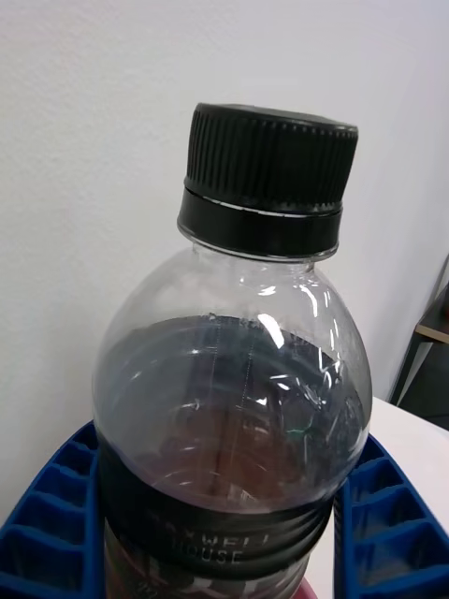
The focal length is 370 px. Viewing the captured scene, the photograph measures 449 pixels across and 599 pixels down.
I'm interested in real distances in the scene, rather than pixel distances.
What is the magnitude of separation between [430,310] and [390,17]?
125.6 cm

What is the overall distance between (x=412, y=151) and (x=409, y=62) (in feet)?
0.464

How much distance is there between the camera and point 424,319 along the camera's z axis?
4.305 ft

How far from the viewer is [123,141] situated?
0.635 feet

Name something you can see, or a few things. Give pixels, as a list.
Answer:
- PET bottle (235, 402)

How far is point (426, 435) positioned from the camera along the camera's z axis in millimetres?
647

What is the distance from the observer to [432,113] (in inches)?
20.08

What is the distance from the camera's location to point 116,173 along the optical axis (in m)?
0.198

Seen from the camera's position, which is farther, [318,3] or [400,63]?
[400,63]

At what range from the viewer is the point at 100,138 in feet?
0.602

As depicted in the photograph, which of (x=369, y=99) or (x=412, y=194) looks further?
(x=412, y=194)

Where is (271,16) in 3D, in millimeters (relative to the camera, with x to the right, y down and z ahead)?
(30, -176, 224)

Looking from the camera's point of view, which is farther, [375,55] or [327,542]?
[327,542]

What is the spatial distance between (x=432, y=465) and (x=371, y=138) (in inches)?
20.14

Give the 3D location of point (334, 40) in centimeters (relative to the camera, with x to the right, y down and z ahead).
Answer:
(8.3, -19.4, 27.1)

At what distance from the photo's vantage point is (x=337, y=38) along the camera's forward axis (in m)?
0.273

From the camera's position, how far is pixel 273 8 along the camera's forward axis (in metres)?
0.222

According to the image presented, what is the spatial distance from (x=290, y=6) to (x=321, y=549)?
1.774ft
